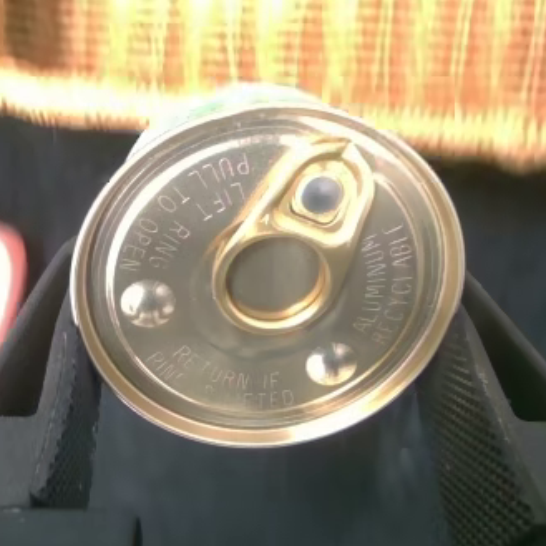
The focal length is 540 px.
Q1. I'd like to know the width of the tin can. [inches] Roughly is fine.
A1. 3

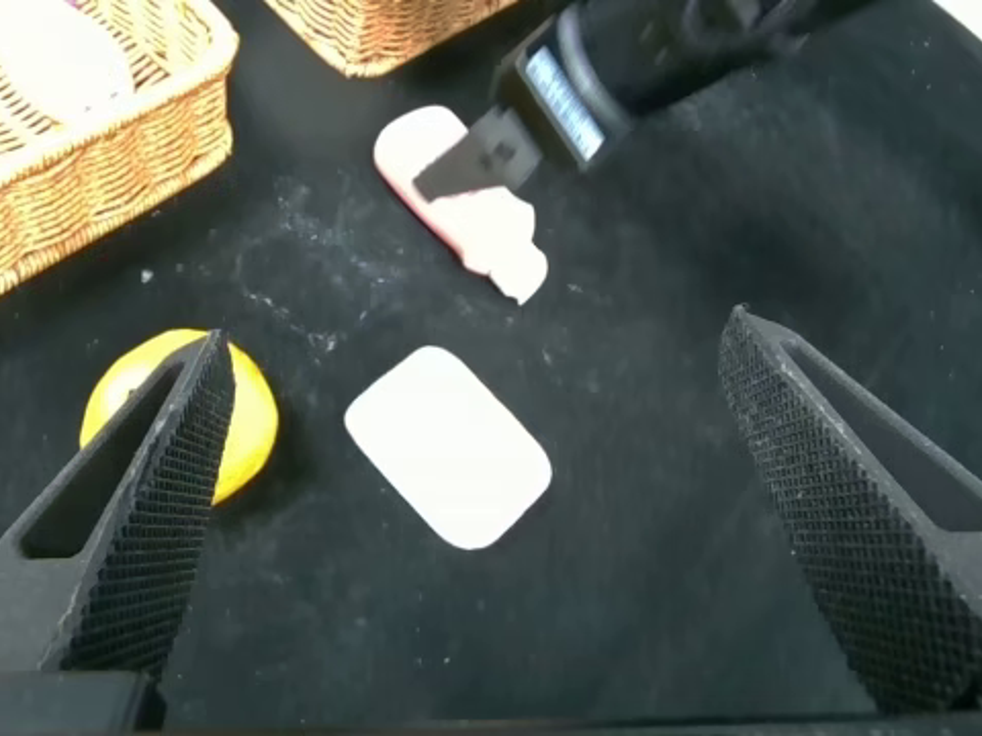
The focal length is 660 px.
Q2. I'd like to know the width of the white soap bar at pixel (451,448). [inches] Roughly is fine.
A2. 3

